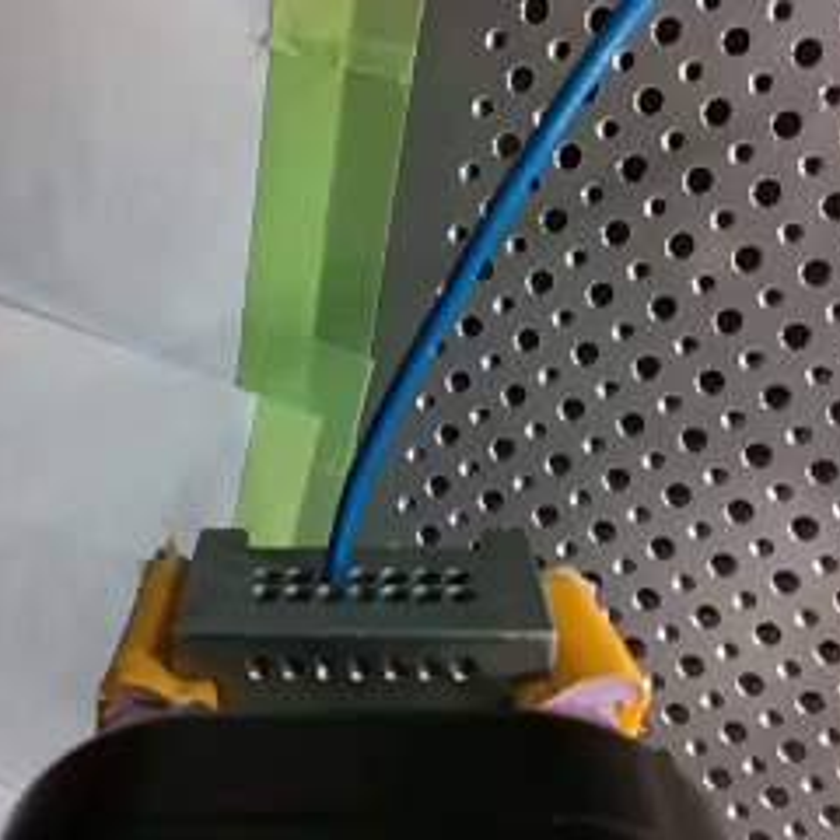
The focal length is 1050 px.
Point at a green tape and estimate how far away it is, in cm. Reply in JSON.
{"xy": [341, 43], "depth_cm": 34.7}
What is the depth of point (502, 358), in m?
0.361
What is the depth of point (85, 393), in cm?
42.8
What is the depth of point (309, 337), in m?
0.382
